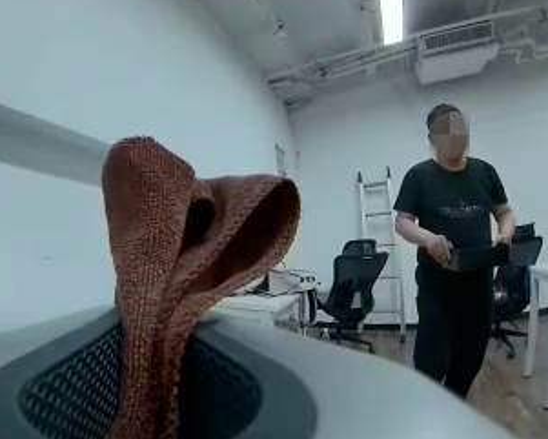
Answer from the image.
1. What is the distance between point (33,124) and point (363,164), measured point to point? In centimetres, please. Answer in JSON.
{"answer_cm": 354}
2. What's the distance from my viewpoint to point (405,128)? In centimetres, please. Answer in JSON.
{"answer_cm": 348}
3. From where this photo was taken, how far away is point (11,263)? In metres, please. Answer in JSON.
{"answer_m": 0.65}
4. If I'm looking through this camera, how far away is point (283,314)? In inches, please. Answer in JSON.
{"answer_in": 62}
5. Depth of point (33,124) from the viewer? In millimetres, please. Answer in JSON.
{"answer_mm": 662}
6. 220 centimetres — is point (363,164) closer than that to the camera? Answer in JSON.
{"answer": false}
